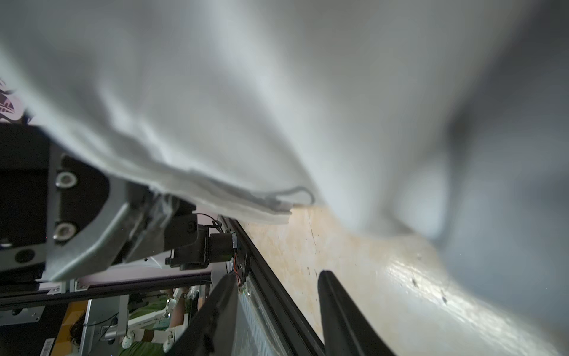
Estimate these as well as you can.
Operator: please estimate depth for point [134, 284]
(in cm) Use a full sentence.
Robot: Along the camera's viewing axis, point [134, 284] is 70.8 cm out.
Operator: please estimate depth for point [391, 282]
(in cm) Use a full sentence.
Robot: Along the camera's viewing axis, point [391, 282] is 14.9 cm out.
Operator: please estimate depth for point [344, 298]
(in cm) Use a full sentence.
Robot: Along the camera's viewing axis, point [344, 298] is 6.8 cm out.
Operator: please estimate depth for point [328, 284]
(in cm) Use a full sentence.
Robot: Along the camera's viewing axis, point [328, 284] is 7.6 cm out.
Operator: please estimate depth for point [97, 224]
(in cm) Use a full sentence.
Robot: Along the camera's viewing axis, point [97, 224] is 8.6 cm out.
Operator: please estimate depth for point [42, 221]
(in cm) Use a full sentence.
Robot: Along the camera's viewing axis, point [42, 221] is 9.5 cm out.
